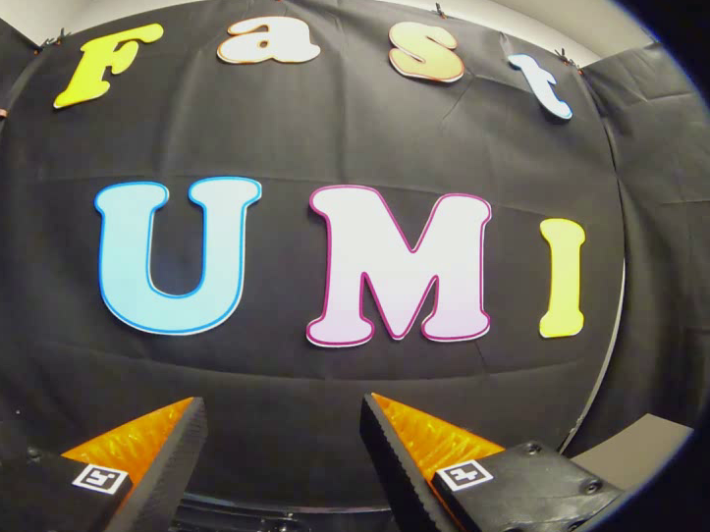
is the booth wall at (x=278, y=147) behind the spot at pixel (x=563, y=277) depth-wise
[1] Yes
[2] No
2
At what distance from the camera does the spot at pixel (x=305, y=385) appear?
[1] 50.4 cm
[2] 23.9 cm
1
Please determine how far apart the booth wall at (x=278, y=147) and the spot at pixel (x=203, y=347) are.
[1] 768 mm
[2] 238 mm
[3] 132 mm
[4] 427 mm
4
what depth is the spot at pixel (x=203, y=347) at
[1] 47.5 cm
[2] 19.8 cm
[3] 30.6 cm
1
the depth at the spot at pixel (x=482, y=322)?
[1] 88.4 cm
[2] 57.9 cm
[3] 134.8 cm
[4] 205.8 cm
2
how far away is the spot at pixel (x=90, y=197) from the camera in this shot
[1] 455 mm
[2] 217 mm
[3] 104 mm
1
